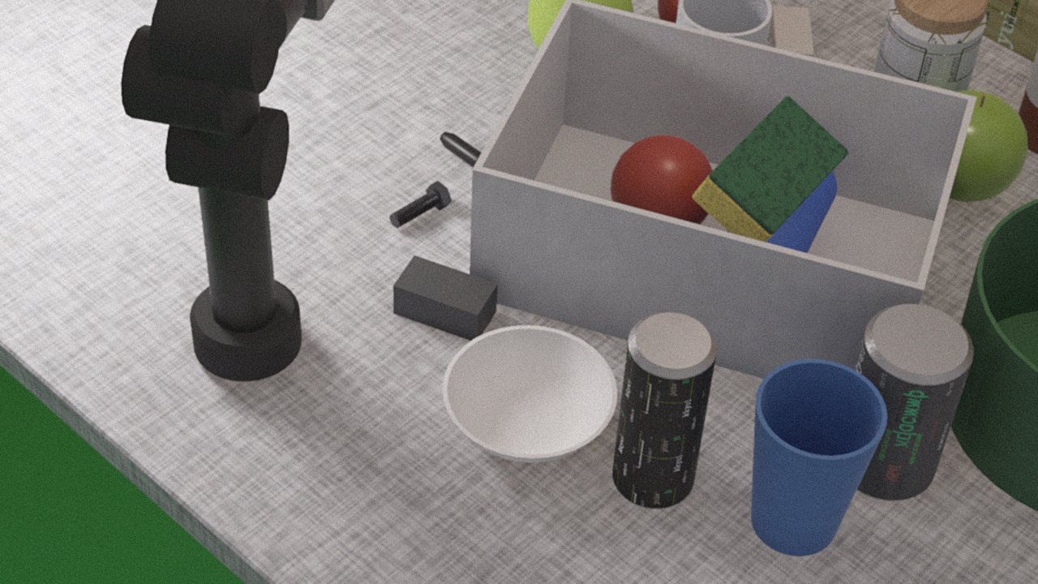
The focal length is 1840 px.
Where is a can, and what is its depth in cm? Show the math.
Position in the image: (662, 409)
Edges: (620, 403), (704, 417)
Size in pixels = √((704 − 620)² + (417 − 403)²) = 85 px
Real size ≈ 5.1 cm
Distance from the camera = focal length × real size / size in pixels = 1840 × 5.1 / 85 = 110.4 cm
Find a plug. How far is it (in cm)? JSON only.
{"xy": [460, 148], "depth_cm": 138.6}
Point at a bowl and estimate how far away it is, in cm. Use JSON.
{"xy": [529, 392], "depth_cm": 123.0}
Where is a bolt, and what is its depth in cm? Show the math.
Position in the image: (422, 204)
Edges: (395, 227), (447, 188)
Size in pixels = √((447 − 395)² + (227 − 188)²) = 65 px
Real size ≈ 4.9 cm
Distance from the camera = focal length × real size / size in pixels = 1840 × 4.9 / 65 = 138.7 cm
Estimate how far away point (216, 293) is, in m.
1.20
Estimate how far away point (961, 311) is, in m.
1.30
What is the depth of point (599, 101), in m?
1.39
